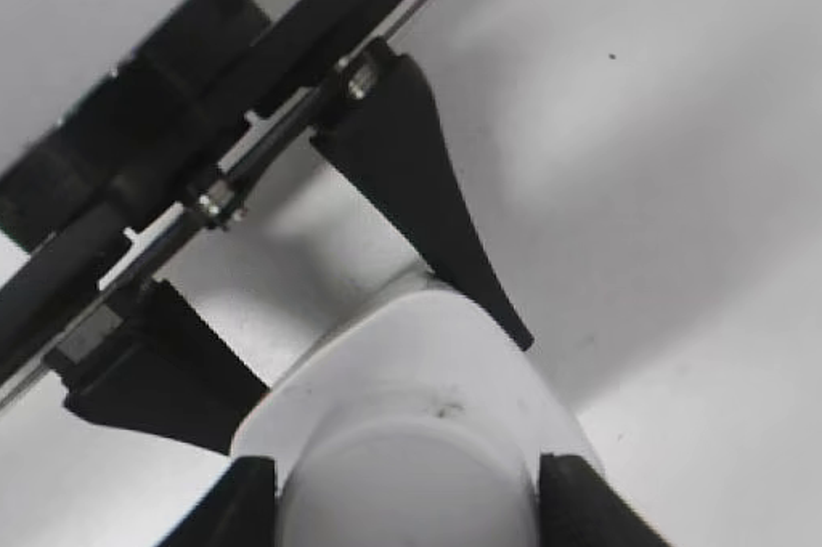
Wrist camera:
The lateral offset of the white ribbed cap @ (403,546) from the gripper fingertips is 0.001 metres to the left.
